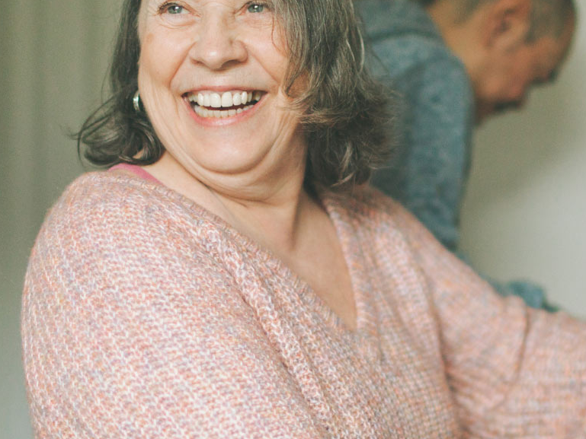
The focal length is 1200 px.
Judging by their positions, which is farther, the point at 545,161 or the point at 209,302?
the point at 545,161

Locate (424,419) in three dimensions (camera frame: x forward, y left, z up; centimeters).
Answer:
(110, -12, -19)

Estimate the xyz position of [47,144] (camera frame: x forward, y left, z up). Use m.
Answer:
(3.46, 0.68, 0.21)

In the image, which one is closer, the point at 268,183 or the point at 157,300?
the point at 157,300

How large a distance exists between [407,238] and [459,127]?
441 mm

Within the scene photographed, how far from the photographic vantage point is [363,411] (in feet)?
3.33

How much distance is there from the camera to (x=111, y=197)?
3.18 feet

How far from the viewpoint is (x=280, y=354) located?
3.19 feet

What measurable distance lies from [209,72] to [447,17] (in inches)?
39.6

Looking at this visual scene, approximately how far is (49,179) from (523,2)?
6.17 ft

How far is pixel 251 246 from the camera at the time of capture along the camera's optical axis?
40.5 inches

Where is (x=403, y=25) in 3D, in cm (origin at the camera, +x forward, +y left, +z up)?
(171, -16, 28)

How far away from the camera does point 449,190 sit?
5.63 feet

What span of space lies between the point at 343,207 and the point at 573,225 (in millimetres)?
1220

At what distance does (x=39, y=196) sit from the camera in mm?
3465

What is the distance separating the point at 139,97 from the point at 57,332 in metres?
0.31

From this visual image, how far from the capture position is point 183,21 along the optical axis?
1059 millimetres

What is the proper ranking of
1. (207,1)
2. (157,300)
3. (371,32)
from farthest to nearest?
(371,32) > (207,1) > (157,300)

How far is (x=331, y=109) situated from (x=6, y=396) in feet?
8.61

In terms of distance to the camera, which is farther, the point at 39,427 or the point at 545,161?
the point at 545,161

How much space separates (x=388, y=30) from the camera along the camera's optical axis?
1.70 meters

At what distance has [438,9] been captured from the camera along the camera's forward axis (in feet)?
6.50

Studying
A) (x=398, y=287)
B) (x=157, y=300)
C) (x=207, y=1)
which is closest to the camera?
(x=157, y=300)
